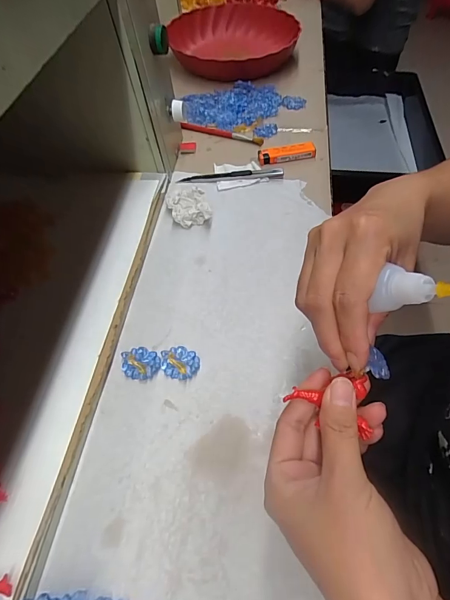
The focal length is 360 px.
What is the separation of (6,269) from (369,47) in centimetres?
100.5

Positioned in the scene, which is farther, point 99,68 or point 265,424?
point 99,68

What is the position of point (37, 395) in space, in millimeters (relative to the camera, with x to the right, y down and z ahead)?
(-159, 82, 327)

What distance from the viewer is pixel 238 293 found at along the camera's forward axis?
0.382m

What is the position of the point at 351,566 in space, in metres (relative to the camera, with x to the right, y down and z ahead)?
(0.054, 0.112, 0.149)

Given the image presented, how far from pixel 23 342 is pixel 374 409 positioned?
31.6 centimetres

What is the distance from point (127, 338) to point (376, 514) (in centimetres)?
27.0

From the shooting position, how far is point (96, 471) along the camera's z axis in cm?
30.4

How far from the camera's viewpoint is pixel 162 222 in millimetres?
451

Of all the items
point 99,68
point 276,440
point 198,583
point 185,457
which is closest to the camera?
point 276,440

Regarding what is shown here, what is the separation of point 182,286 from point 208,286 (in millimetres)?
30

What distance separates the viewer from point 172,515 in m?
0.278

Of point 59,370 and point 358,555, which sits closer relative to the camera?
point 358,555

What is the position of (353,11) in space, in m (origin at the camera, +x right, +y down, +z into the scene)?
(0.308, -0.687, 0.810)

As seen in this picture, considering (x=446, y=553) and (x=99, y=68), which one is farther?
(x=99, y=68)

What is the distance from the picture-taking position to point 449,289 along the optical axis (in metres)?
0.155

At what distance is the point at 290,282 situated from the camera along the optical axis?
386 mm

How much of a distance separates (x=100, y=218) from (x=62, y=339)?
155 millimetres

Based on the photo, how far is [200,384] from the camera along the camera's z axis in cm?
33.3

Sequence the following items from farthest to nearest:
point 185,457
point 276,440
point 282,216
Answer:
point 282,216 > point 185,457 > point 276,440

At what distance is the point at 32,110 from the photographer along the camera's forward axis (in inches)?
15.72

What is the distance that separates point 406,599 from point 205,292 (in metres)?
0.293

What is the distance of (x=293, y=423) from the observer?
0.203m
